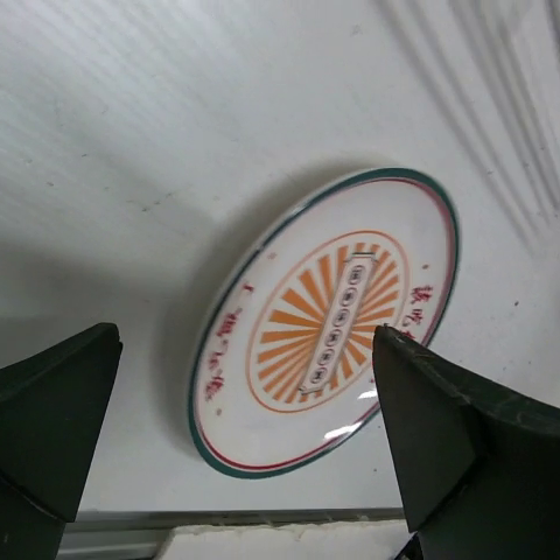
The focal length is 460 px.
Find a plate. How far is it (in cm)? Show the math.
Position in the image: (359, 257)
Endpoints: (213, 465), (427, 176)
Apparent span = sqrt((427 - 213)^2 + (465 - 176)^2) = 360 px
Real span: about 16.9 cm
Depth = focal length * real span / apparent span = 460 * 16.9 / 360 = 21.6 cm
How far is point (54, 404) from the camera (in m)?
0.105
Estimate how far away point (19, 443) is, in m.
0.091
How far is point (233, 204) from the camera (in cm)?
17.8
